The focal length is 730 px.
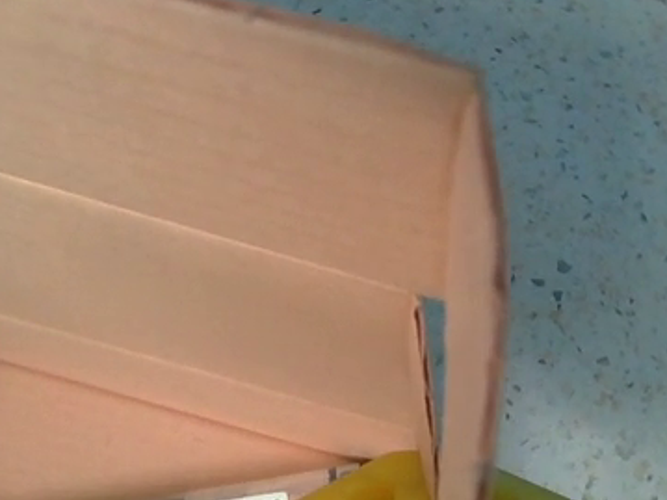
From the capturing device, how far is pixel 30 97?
85mm

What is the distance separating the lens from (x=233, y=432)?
7.77 inches

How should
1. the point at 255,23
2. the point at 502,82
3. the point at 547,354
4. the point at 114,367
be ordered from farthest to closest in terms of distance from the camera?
1. the point at 502,82
2. the point at 547,354
3. the point at 114,367
4. the point at 255,23

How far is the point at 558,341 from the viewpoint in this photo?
0.205m

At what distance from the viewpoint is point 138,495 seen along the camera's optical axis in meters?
0.197

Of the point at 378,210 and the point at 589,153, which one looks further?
the point at 589,153

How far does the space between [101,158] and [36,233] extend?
0.112 feet

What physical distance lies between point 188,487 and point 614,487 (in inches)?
4.47

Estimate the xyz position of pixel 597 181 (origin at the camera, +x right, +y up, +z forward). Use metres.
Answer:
(0.082, 0.021, 0.217)

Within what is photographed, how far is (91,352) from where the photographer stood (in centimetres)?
17.5

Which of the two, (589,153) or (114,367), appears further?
(589,153)

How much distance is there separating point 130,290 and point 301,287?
38mm

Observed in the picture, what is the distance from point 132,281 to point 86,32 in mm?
61

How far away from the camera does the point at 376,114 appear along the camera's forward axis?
0.069 meters

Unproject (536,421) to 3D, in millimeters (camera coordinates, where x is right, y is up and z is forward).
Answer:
(57, -48, 200)

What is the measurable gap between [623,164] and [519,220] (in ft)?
0.125

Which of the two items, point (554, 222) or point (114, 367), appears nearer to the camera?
point (114, 367)

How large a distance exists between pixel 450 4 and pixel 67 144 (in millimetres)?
179

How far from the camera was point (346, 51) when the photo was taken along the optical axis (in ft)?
0.210

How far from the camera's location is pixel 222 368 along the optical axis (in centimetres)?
15.6

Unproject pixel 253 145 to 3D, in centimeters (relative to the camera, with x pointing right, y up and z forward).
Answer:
(-0.8, 1.1, 8.0)

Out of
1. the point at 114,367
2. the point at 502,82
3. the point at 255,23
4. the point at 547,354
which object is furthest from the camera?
the point at 502,82

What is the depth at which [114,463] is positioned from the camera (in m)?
0.200
